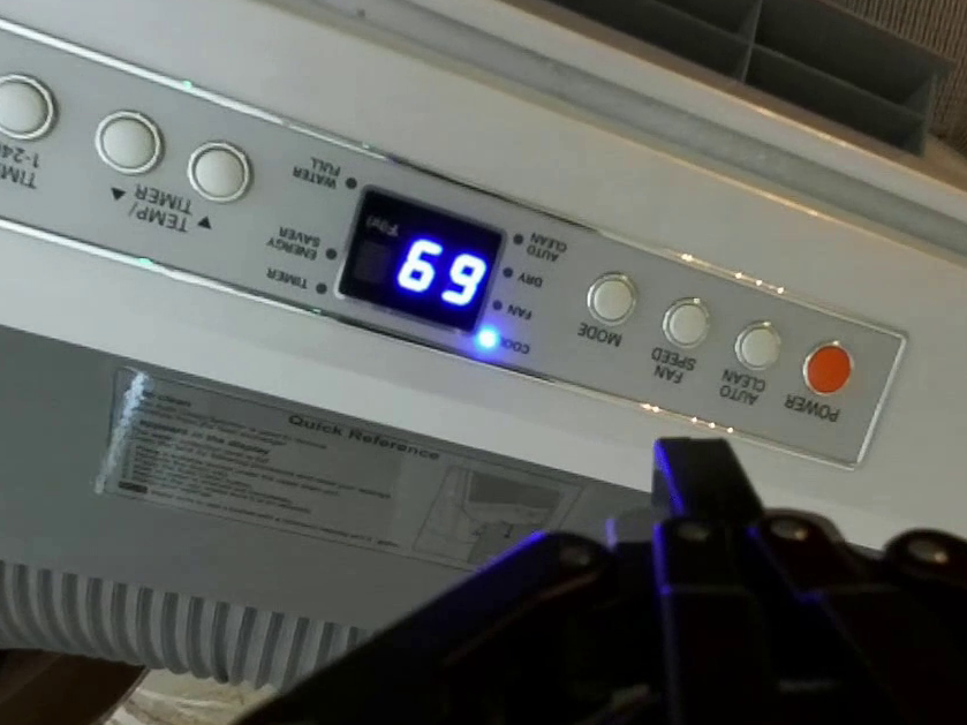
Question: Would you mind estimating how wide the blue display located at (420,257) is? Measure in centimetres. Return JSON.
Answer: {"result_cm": 4}

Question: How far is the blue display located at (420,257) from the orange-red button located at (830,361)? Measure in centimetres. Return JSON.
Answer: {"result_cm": 14}

